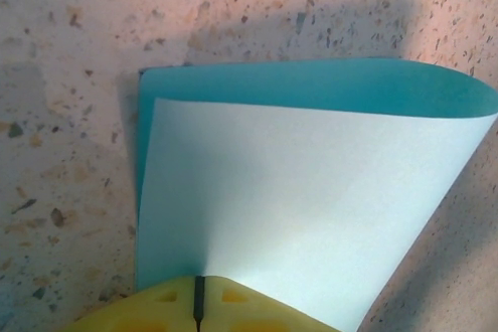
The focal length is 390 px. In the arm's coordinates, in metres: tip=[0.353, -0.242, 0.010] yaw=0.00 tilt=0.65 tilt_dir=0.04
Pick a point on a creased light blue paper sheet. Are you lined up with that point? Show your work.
Creased light blue paper sheet: pixel (293, 178)
Spot straight below the gripper: (194, 291)
Gap right in the image ≈ 0.021 m
Gap up in the image ≈ 0.028 m
Image right, in the arm's axes = (cos(yaw), sin(yaw)) = (cos(0.00), sin(0.00)) = (1.000, 0.000)
Image up, in the arm's axes = (-sin(yaw), cos(yaw)) = (0.000, 1.000)
Move = gap right × image right + gap up × image up = 0.021 × (1.000, 0.000) + 0.028 × (0.000, 1.000) = (0.021, 0.028) m
Goal = tip + move = (0.353, -0.242) + (0.021, 0.028) = (0.374, -0.214) m
Distance to move = √(0.021² + 0.028²) = 0.035 m
Lined up (within 0.02 m)? 0.035 ≥ 0.02, so no
